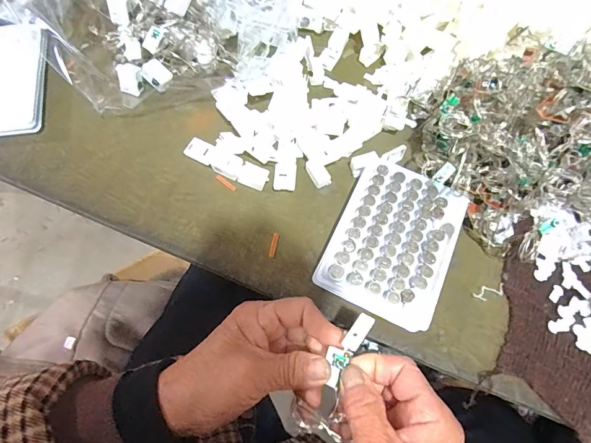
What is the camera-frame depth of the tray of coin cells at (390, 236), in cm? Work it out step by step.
Opposite edges: (428, 178), (365, 311)
Real size parallel to the image plane ≈ 12.6 cm
Size in the image = √((428 − 365)² + (311 − 178)²) = 147 px
Focal length ≈ 360 px
Distance from the camera = focal length × real size ÷ size in the image = 360 × 12.6 ÷ 147 = 30.9 cm
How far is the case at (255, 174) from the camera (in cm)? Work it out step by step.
Opposite edges: (239, 170), (267, 182)
Real size parallel to the image plane ≈ 2.8 cm
Size in the image = √((267 − 239)² + (182 − 170)²) = 30 px
Distance from the camera = focal length × real size ÷ size in the image = 360 × 2.8 ÷ 30 = 33.6 cm
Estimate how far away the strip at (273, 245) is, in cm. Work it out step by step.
Opposite edges: (276, 232), (270, 258)
Real size parallel to the image plane ≈ 2.3 cm
Size in the image = √((276 − 270)² + (258 − 232)²) = 27 px
Distance from the camera = focal length × real size ÷ size in the image = 360 × 2.3 ÷ 27 = 30.7 cm
